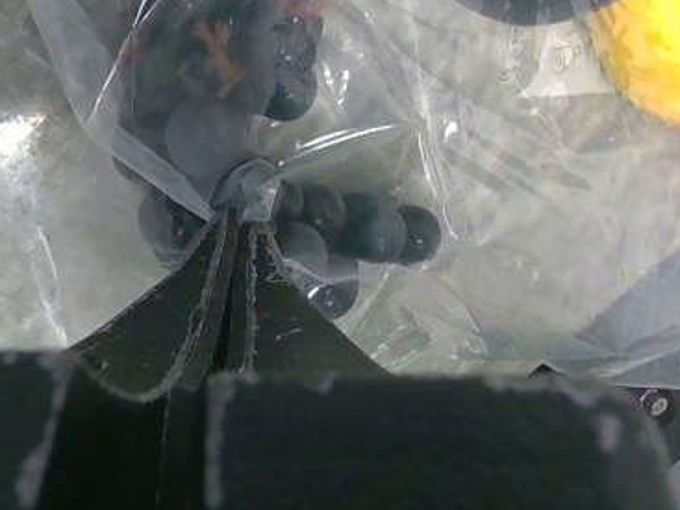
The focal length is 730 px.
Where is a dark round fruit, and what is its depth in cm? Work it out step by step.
Location: (425, 234)
Edge pixels: (418, 263), (420, 207)
Size in the image = sqrt((420 - 418)**2 + (263 - 207)**2) = 56 px
Real size ~ 1.9 cm
Distance = focal length * real size / size in the image = 730 * 1.9 / 56 = 24.8 cm
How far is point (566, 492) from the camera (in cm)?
3.0
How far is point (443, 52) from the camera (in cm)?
23.7
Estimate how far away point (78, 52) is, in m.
0.194
